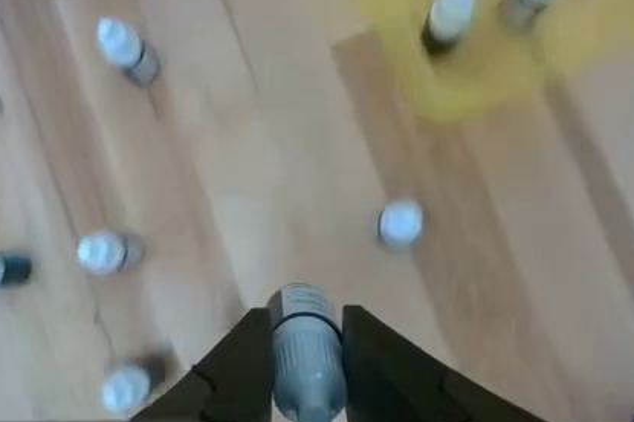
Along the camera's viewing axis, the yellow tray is 24.3 centimetres out.
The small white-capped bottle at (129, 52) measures 1.8 centimetres across.
